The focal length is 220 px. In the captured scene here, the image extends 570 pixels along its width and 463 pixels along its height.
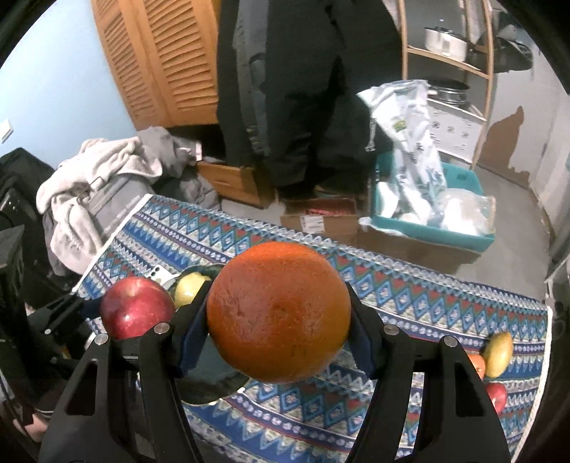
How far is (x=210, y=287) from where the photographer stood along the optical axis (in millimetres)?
102

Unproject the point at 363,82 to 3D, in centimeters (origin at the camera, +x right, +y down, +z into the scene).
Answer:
(20.5, -34.6, 39.7)

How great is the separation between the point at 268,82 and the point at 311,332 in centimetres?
51.3

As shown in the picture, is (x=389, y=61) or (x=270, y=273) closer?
(x=270, y=273)

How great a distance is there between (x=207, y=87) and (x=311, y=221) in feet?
1.923

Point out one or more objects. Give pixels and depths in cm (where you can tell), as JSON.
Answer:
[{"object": "red apple", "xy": [135, 308], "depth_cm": 13.3}, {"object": "plate", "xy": [210, 381]}, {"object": "teal bin", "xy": [462, 238], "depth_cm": 37.1}]

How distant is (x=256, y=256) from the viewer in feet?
0.293

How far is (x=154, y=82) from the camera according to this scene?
0.652 m

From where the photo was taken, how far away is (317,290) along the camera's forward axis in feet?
0.253

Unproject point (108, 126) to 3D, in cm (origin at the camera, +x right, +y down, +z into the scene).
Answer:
(-89.6, -55.7, 81.8)

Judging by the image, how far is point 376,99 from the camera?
0.360 metres

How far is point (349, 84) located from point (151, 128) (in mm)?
799

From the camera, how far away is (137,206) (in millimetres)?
562

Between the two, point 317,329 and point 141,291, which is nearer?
point 317,329

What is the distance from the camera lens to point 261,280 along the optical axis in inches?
3.16

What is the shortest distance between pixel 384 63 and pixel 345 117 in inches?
7.89

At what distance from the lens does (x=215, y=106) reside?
0.655 meters

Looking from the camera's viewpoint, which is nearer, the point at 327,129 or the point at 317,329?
the point at 317,329
